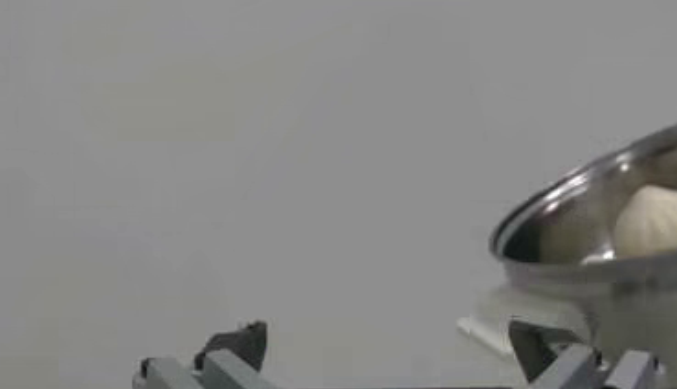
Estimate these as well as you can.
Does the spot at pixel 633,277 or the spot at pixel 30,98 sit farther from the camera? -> The spot at pixel 30,98
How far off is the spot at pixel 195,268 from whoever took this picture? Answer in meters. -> 0.623 metres
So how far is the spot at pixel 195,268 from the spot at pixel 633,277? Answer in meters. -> 0.460 metres
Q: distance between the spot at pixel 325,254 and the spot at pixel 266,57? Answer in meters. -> 0.209 metres
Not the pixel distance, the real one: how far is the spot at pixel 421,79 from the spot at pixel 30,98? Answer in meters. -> 0.392 metres
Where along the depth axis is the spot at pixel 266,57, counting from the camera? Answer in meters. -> 0.612 metres
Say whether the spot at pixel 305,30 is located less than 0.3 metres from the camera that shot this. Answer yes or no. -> No
